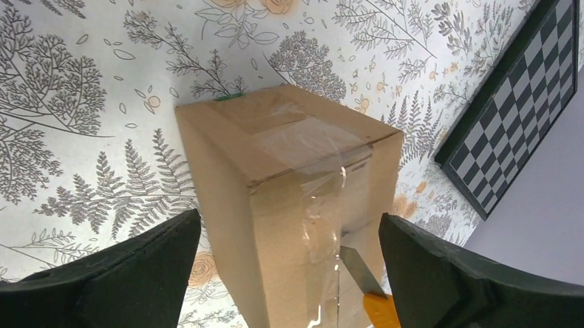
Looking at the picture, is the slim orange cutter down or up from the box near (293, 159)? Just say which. down
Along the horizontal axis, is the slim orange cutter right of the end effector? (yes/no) yes
